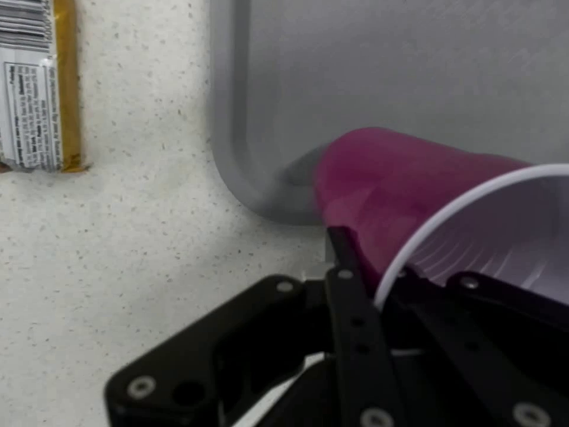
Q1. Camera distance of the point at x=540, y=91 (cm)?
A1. I'd say 26.6 cm.

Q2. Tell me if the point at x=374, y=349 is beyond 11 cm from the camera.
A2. no

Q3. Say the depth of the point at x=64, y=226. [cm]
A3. About 26.7 cm from the camera.

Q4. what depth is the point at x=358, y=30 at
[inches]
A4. Maybe 9.3 in.

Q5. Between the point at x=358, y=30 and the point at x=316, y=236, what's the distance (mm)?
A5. About 131 mm apart.

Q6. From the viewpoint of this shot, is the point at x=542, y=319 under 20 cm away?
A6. yes

